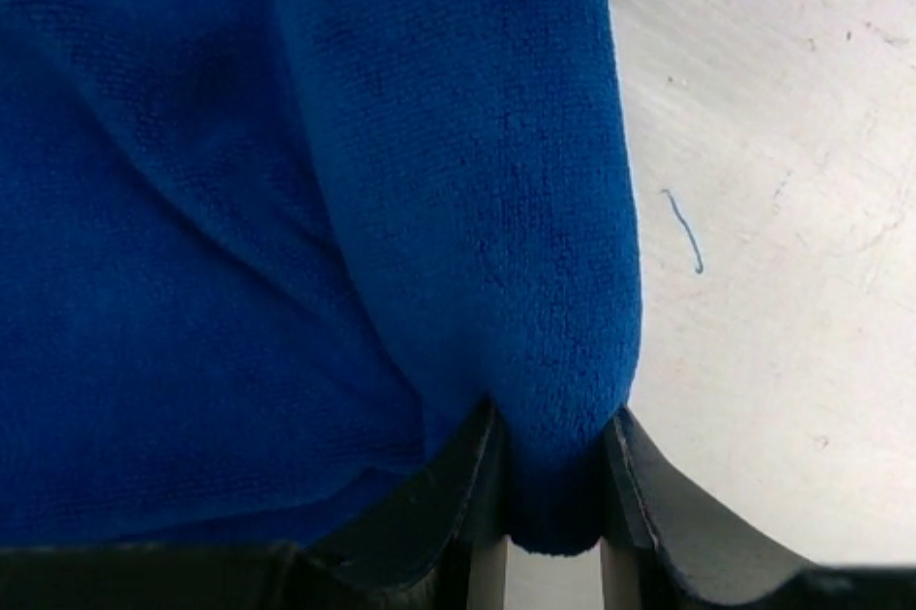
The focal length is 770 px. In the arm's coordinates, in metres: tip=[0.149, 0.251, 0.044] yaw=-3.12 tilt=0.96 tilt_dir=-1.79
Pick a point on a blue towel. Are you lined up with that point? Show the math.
Blue towel: at (281, 192)
Going straight down, the gripper lands at: (554, 421)
Offset right in the image ~ -0.052 m
Offset up in the image ~ 0.046 m
Image right, in the arm's axes = (cos(yaw), sin(yaw)) = (cos(-3.12), sin(-3.12)) = (-1.000, -0.022)
Image up, in the arm's axes = (-sin(yaw), cos(yaw)) = (0.022, -1.000)
Move = offset right * image right + offset up * image up = -0.052 * (-1.000, -0.022) + 0.046 * (0.022, -1.000) = (0.053, -0.045) m
New position = tip + move = (0.149, 0.251) + (0.053, -0.045) = (0.202, 0.206) m
Distance to move = sqrt(0.053**2 + (-0.045)**2) = 0.070 m
Lined up (within 0.02 m)? 0.070 >= 0.02, so no
